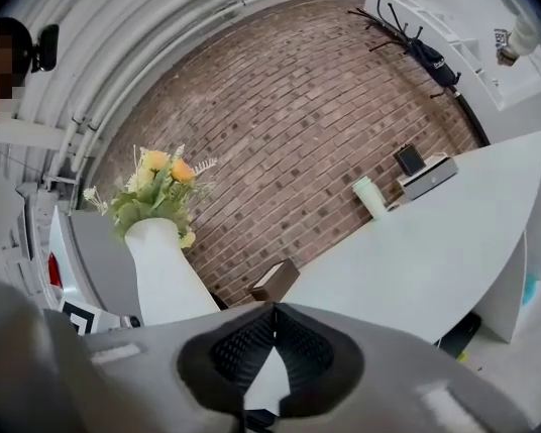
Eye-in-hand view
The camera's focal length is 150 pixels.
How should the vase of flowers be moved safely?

Grip its body gently, keep upright.

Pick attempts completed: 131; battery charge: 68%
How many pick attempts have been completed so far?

131 pick attempts have been completed.

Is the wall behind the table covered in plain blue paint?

No, the wall is brick.

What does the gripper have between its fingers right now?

The gripper doesn't appear to be holding anything.

Give me the direct distance from the surface at column 411, row 234 to the vase at column 165, row 272.

580mm

